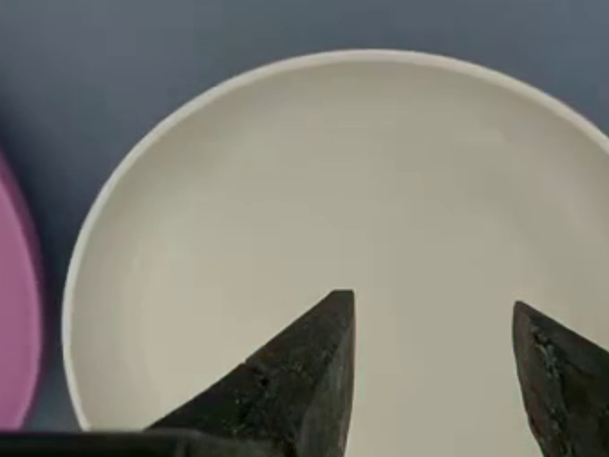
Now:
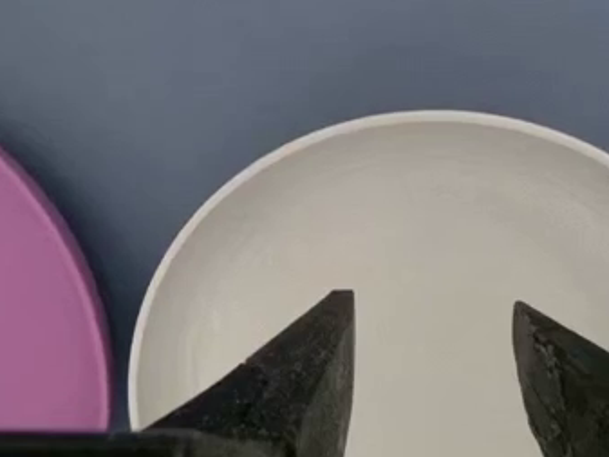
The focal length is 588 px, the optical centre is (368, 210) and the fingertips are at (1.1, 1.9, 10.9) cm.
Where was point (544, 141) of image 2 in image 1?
[525, 100]
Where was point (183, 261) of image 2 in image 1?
[121, 197]
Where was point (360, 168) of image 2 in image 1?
[322, 111]
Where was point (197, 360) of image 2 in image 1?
[136, 311]
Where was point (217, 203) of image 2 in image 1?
[162, 134]
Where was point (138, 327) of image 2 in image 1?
[70, 268]
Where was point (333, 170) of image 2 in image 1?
[292, 111]
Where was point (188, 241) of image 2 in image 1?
[128, 175]
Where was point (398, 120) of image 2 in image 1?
[369, 58]
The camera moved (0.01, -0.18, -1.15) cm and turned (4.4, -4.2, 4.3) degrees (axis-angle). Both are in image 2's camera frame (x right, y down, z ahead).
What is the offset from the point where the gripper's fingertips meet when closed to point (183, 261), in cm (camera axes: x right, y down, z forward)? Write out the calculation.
In image 1: (121, 197)
Lens distortion: small
With the camera's turn undone = (121, 197) rotated by (-4.4, 4.2, -4.3) degrees = (171, 258)
Parallax in x = 171 − 183 = -12 px
Pixels from centre = 171 − 368 = -197 px
Depth = (focal length × move right − pixels from centre × move ahead) / parallax = (588 × 0.01 − (-197) × (-1.15)) / (-12) = (5.88 − 226.55) / (-12) = -220.67 / (-12) = 18.4 cm
Right of the camera = (x − centre x) × depth / focal length = (183 − 368) × 18.4 / 588 = -5.8 cm
Down from the camera = (y − centre y) × depth / focal length = (261 − 210) × 18.4 / 588 = 1.6 cm
Offset = (right, down, depth) − fingertips = (-5.8, 1.6, 18.4) − (1.1, 1.9, 10.9) = (-6.9, -0.3, 7.5) cm
Between the fingers? no
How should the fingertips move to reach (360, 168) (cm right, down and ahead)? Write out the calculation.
In image 1: (322, 111)
Lens distortion: small
With the camera's turn undone = (322, 111) rotated by (-4.4, 4.2, -4.3) degrees = (360, 159)
Parallax in y = 159 − 168 = -9 px, too small to triangulate
Estimated depth ≈ 18.5 cm
Right of the camera = (x − centre x) × depth / focal length = (360 − 368) × 18.5 / 588 = -0.3 cm
Down from the camera = (y − centre y) × depth / focal length = (168 − 210) × 18.5 / 588 = -1.3 cm
Offset = (right, down, depth) − fingertips = (-0.3, -1.3, 18.5) − (1.1, 1.9, 10.9) = (-1.4, -3.2, 7.6) cm
Between the fingers? no
